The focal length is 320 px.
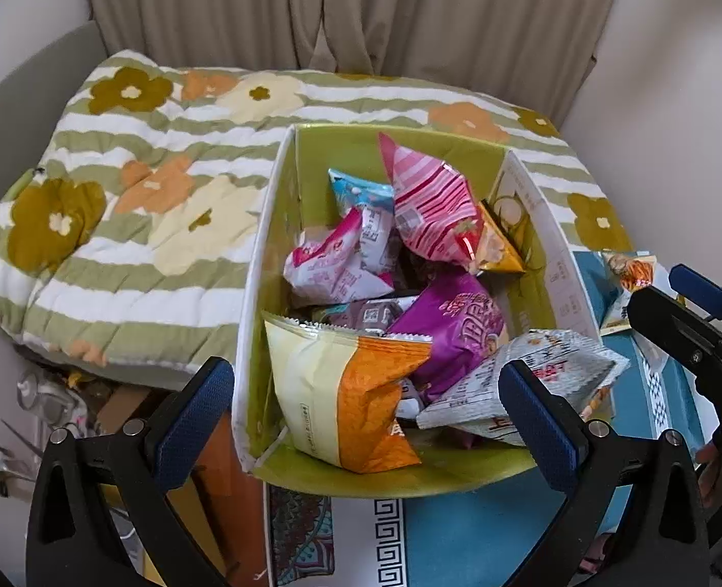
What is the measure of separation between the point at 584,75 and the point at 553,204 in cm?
82.8

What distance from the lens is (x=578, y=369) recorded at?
140 millimetres

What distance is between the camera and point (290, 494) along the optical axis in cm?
22.5

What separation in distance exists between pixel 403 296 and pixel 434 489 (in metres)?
0.150

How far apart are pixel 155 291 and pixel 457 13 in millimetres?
1305

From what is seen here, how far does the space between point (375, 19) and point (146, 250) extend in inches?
42.21

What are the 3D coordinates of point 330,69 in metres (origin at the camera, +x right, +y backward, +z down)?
(-0.125, -1.001, -0.864)

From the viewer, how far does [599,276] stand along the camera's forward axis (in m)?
0.399

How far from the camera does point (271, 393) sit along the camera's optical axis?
201 mm

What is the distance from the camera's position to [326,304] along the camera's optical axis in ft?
0.839

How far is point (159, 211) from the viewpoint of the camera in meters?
0.562

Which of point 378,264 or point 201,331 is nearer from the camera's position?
point 378,264

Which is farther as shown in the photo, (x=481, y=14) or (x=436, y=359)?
(x=481, y=14)

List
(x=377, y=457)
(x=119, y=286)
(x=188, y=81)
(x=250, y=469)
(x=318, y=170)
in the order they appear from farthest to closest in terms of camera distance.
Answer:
(x=188, y=81) > (x=119, y=286) > (x=318, y=170) > (x=377, y=457) > (x=250, y=469)

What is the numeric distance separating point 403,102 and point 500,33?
617 millimetres

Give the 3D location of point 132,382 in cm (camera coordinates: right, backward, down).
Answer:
(-49.7, -53.6, 20.3)

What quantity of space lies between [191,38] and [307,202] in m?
1.203

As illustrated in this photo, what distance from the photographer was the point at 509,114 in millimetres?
985

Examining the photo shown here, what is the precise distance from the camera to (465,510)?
0.231 metres

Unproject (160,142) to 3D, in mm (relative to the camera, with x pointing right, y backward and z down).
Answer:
(-550, -657, -397)

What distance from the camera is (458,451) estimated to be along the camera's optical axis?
20.5 centimetres

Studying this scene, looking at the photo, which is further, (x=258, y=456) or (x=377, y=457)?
(x=377, y=457)

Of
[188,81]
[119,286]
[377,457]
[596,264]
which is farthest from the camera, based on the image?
[188,81]
